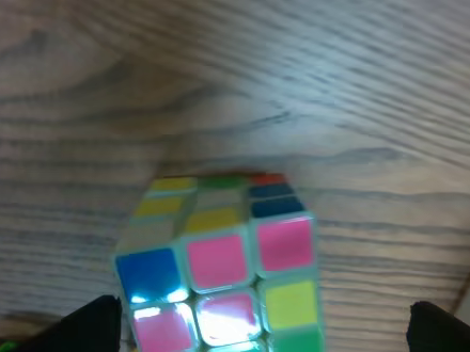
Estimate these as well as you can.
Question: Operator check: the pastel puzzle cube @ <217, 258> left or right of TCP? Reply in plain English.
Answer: To reach the pastel puzzle cube @ <217, 258>, the hand has to go left.

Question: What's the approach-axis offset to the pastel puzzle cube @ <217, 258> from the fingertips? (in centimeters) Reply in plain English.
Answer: The gripper's remaining advance to be level with the pastel puzzle cube @ <217, 258> is 0.9 centimeters.

